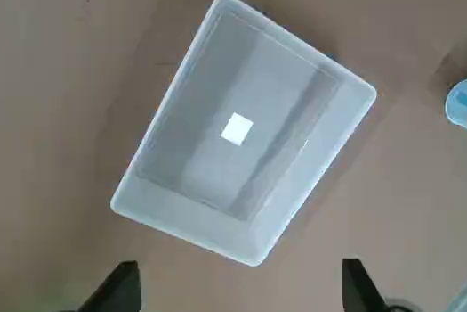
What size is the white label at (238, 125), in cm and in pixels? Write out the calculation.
Actual size ≈ 4.5 cm
Opposite edges: (230, 141), (244, 117)
Size in pixels = √((244 − 230)² + (141 − 117)²) = 28 px
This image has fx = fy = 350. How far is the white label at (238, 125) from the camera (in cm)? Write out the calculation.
Depth = focal length × actual size ÷ size in pixels = 350 × 4.5 ÷ 28 = 56.2 cm
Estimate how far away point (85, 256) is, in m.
0.603
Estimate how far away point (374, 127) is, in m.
0.586
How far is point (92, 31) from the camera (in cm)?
47.7
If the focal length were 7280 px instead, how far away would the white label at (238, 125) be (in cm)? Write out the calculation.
Depth = focal length × actual size ÷ size in pixels = 7280 × 4.5 ÷ 28 = 1170.0 cm
